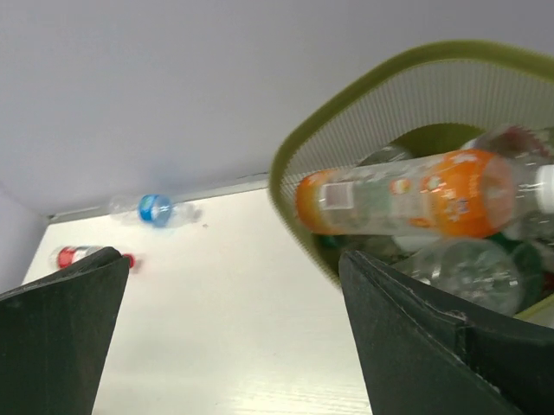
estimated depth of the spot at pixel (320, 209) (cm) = 35.0
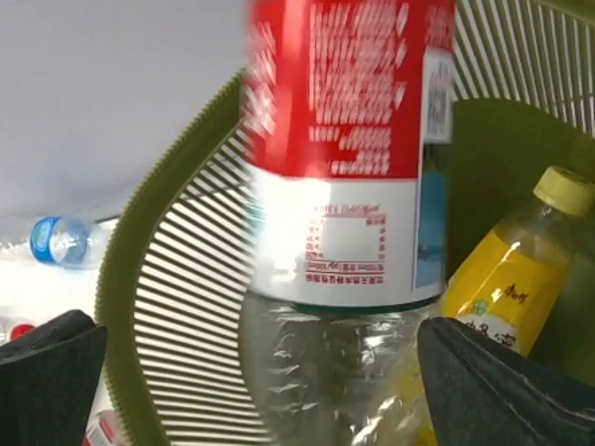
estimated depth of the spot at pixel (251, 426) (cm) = 27.4
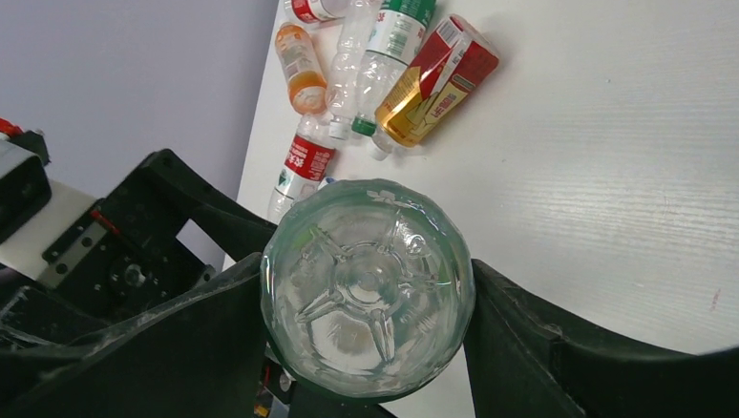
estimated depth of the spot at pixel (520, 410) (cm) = 8.3
